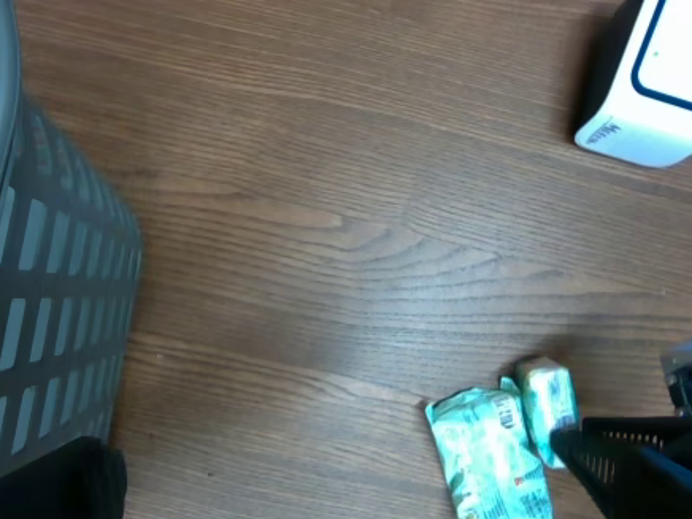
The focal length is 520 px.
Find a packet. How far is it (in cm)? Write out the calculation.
Pixel: (492, 469)
Edges: (447, 481), (534, 455)
Span in the image = sqrt((534 - 447)^2 + (481 - 455)^2) = 91 px
True span ≈ 6.8 cm
Distance = focal length * true span / span in the image = 520 * 6.8 / 91 = 38.9 cm
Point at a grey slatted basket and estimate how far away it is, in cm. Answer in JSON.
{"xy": [8, 246], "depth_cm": 17.2}
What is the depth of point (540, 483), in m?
0.39
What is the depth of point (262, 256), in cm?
40.2
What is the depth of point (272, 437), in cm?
39.7
